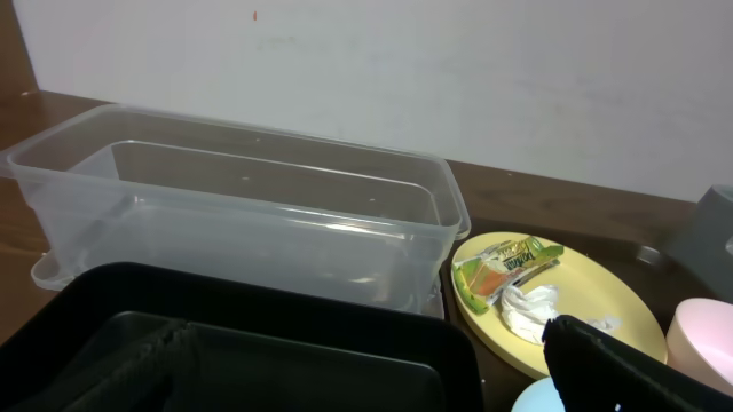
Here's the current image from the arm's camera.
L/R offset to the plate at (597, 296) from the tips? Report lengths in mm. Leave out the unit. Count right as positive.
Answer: 230
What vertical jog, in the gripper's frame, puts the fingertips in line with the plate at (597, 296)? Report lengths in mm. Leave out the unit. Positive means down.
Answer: 173
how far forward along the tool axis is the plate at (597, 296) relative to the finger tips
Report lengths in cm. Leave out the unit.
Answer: 22.3
